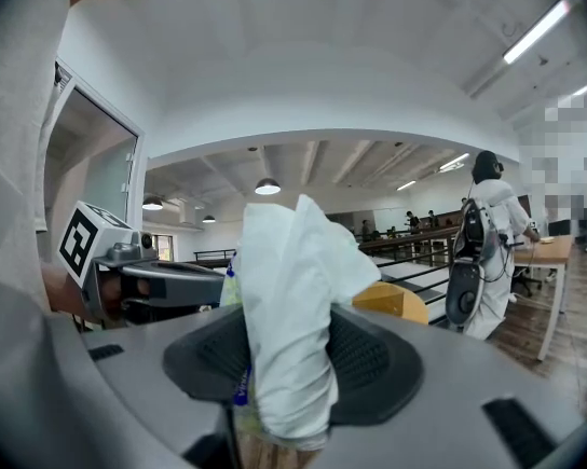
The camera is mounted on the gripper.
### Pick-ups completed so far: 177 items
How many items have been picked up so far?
So far, 177 items have been picked up.

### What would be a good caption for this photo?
A gripper holds up a crumpled white item in a bright, open room while a person in white stands nearby.

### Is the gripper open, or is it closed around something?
Closed around a white item

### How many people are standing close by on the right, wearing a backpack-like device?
One

### Camera-to-spot at pixel (172, 150) range? Answer in meters. Leave out the unit.
1.24

### How far does the camera sit from the white packet at (285, 308)? Answer in meters. Leave out the unit.
0.08

